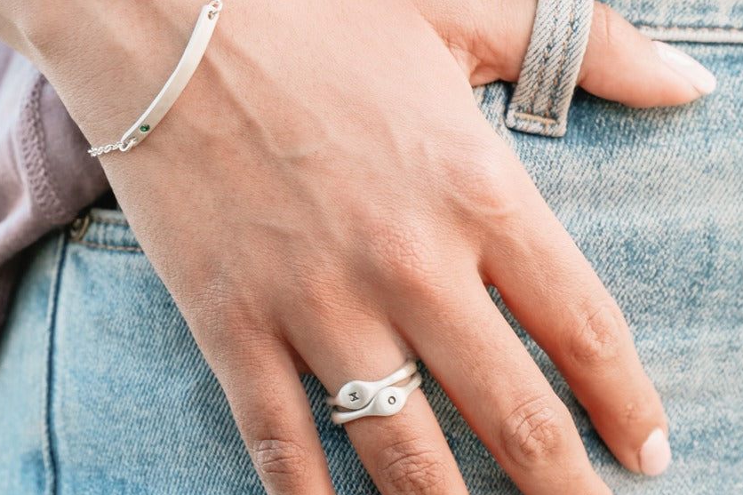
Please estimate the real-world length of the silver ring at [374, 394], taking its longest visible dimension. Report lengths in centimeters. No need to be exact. Roughly 2 cm
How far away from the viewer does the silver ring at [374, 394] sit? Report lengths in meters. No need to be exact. Roughly 0.29 m
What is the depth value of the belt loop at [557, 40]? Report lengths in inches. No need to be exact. Roughly 12 in
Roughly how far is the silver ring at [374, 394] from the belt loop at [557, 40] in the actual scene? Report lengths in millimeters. Roughly 86 mm
